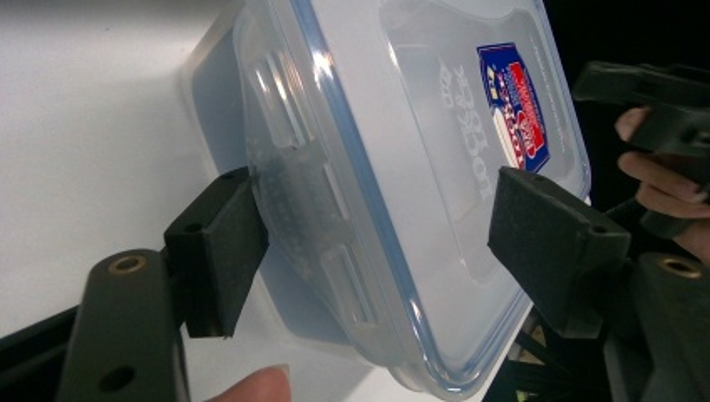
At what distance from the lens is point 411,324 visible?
0.074 metres

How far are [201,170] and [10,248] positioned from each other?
0.052 metres

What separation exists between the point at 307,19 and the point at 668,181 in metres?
0.268

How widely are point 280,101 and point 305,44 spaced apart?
13 mm

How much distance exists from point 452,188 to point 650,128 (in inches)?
6.17

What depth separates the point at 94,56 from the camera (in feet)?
0.346

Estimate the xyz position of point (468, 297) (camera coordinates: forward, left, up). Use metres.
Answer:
(0.097, -0.030, -0.026)

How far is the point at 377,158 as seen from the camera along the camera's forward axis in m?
0.078

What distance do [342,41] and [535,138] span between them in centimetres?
9.8

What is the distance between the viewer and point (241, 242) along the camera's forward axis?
0.078 meters

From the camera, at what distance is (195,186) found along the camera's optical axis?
0.120 m

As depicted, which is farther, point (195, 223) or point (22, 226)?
point (22, 226)

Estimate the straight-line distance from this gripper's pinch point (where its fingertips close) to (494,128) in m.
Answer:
0.043

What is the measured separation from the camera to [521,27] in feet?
0.529

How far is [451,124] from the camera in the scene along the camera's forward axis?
102mm

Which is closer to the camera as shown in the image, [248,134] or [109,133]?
[248,134]

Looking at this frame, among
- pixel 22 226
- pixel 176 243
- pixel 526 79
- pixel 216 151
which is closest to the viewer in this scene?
pixel 176 243

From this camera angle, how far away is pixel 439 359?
0.077 meters

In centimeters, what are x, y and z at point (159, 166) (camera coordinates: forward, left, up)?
(11.3, 6.1, 1.1)

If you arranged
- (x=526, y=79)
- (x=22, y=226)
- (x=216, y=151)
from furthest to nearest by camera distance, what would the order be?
(x=526, y=79)
(x=216, y=151)
(x=22, y=226)

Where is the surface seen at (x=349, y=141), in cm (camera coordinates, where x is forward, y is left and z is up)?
(7.4, 0.1, 1.2)

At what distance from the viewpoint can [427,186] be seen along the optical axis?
0.297ft

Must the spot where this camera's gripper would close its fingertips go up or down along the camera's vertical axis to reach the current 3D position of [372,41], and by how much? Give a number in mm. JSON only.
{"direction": "up", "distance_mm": 32}

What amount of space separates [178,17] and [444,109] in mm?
97

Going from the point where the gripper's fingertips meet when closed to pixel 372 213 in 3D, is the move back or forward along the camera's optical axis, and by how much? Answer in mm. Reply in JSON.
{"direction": "back", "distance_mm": 32}

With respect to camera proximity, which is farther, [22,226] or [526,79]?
[526,79]

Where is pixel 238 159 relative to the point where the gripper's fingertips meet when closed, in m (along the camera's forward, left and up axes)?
(0.014, 0.044, 0.009)
